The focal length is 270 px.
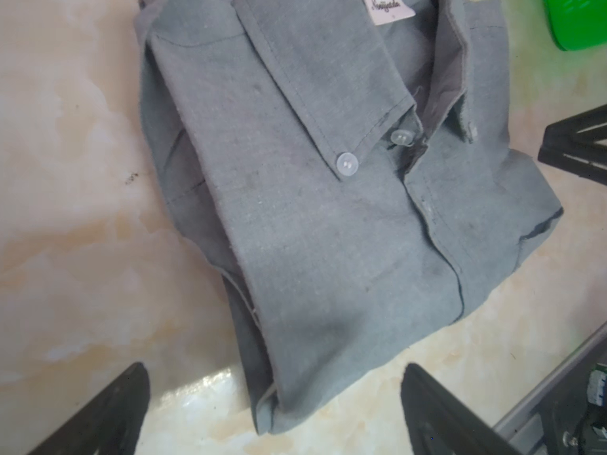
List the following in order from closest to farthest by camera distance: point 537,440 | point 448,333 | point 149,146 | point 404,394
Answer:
1. point 404,394
2. point 149,146
3. point 448,333
4. point 537,440

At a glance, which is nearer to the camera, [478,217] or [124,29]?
[124,29]

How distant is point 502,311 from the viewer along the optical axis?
0.271m

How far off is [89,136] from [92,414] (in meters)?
0.108

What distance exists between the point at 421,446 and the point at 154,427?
4.50 inches

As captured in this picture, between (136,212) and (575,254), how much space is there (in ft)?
1.524

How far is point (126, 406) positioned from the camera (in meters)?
0.075

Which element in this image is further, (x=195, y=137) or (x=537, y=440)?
(x=537, y=440)

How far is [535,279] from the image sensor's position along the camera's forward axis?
30.6cm

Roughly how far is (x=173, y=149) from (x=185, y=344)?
0.298ft

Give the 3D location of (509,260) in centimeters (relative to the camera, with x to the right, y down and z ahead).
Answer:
(14.9, 2.2, 21.4)

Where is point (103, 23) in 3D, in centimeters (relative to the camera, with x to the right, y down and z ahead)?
(-9.7, -9.2, 11.7)

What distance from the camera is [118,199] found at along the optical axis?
116 millimetres

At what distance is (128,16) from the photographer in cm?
12.2

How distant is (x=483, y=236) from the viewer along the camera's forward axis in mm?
197

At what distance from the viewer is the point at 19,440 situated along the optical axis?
9.3 cm

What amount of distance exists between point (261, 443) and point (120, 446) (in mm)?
92

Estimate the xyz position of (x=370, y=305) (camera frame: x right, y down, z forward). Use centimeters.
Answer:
(3.2, 3.6, 13.5)

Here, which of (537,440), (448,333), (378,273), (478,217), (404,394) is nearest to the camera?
(404,394)

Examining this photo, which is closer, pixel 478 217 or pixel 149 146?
pixel 149 146

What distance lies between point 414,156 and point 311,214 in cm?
8.2

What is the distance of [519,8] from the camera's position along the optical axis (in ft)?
1.079

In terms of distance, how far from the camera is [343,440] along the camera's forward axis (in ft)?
0.564
